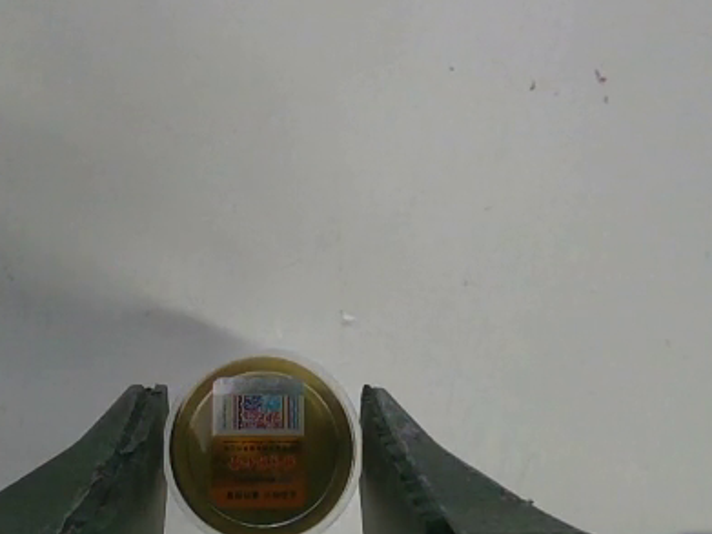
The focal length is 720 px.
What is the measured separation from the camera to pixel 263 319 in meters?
0.194

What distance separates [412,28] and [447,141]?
3.5 cm

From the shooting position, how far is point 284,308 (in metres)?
0.197

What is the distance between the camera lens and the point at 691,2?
27.2cm

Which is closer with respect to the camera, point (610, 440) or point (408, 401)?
point (408, 401)

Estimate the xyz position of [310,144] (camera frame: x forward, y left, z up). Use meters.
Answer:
(0.204, 0.013, 0.034)

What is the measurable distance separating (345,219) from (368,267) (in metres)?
0.015

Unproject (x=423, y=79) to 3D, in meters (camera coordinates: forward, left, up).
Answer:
(0.222, -0.019, 0.056)

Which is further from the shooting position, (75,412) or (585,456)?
(585,456)

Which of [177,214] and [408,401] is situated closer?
[177,214]

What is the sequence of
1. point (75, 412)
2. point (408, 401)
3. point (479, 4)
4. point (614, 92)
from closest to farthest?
point (75, 412) → point (408, 401) → point (479, 4) → point (614, 92)

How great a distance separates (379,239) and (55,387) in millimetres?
99

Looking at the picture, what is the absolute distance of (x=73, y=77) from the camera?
177 millimetres

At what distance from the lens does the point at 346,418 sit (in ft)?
0.463

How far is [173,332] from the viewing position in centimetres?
18.3

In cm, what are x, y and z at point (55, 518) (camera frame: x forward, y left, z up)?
(7.4, 3.3, -2.8)

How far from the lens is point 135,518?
3.46 inches

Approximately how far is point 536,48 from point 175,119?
12.1cm

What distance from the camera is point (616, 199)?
0.251 metres

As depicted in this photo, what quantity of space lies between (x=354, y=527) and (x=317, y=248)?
0.080 meters

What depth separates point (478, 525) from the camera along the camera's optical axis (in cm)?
7.8

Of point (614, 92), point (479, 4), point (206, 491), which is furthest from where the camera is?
point (614, 92)

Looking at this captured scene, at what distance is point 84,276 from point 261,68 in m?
0.075
